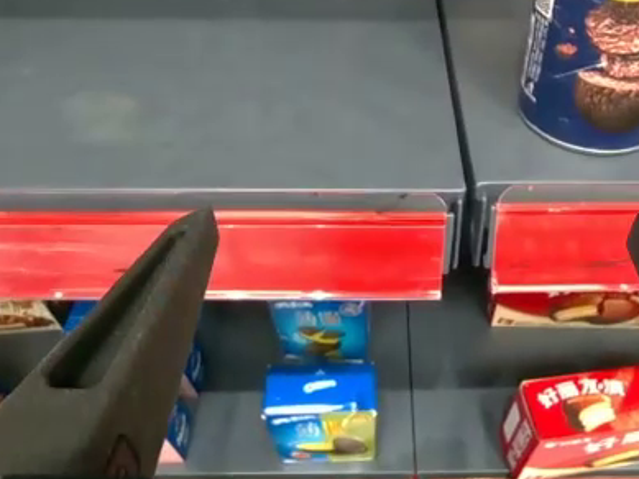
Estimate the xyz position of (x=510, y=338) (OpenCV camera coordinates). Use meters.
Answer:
(0.220, 0.116, 0.599)

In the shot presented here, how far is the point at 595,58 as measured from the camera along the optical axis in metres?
0.188

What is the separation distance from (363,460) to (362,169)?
15.82 inches

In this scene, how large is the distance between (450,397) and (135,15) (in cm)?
45.7

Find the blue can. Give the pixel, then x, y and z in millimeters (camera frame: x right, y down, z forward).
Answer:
[613, 48], at (106, -69, 183)

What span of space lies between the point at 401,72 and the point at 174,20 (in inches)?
5.50

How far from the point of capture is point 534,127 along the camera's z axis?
0.226 metres

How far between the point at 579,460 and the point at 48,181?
0.472 m

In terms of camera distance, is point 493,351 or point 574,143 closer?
point 574,143

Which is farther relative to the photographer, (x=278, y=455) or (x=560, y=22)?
(x=278, y=455)

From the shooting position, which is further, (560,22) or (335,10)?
(335,10)

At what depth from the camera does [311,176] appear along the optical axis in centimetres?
22.5

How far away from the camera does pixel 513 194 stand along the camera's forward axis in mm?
208

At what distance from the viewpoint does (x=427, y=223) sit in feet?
0.699

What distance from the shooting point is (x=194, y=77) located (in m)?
0.280

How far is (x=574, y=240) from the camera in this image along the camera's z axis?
0.681ft

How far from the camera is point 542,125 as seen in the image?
0.726 feet

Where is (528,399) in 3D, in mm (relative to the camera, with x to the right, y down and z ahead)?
(183, 141, 451)
